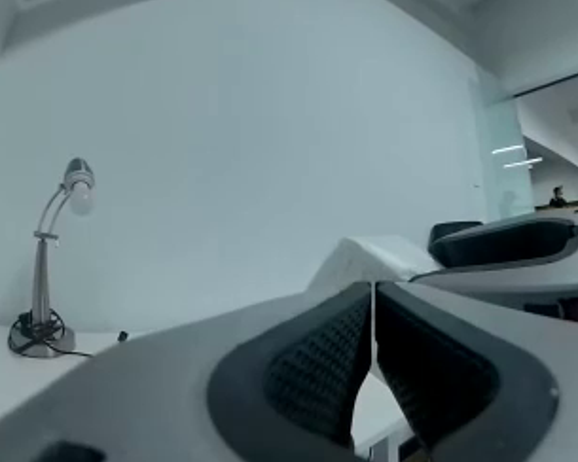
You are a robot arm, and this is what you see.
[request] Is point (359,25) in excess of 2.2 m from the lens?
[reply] no
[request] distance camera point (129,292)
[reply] 0.81 m
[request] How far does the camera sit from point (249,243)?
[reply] 0.96 m
